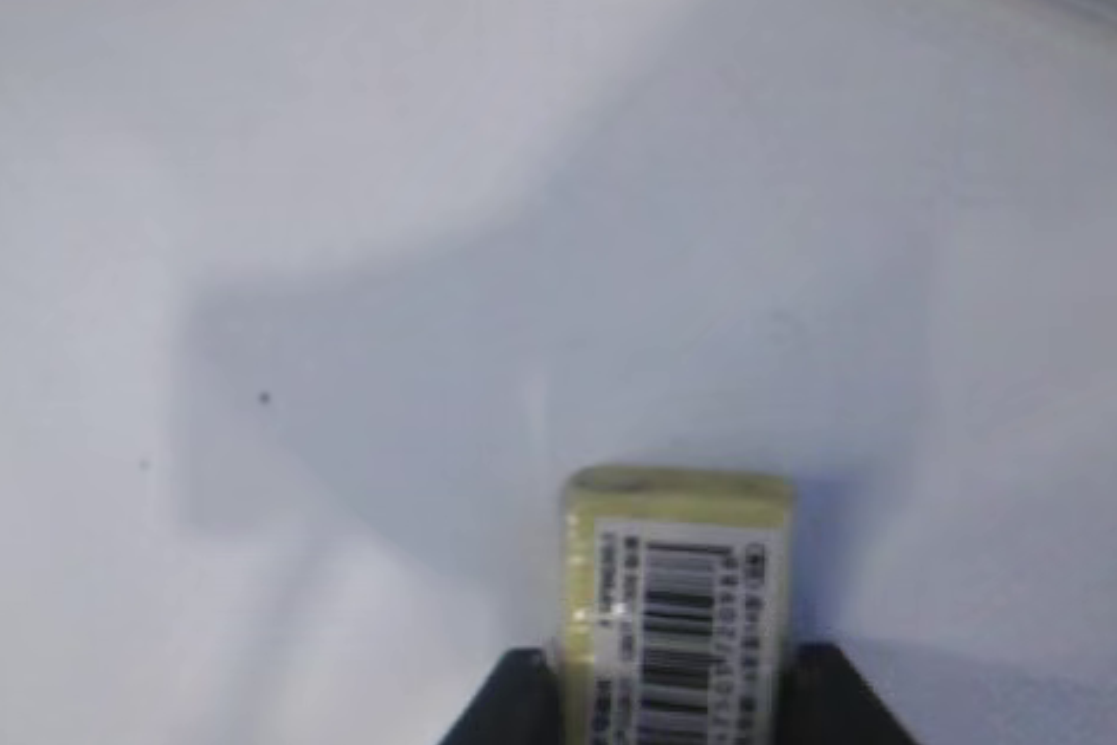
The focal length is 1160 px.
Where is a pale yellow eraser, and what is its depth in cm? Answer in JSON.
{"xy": [678, 554], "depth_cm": 10.8}
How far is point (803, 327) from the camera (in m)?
0.114
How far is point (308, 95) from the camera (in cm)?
11.7
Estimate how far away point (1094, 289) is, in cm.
11.0
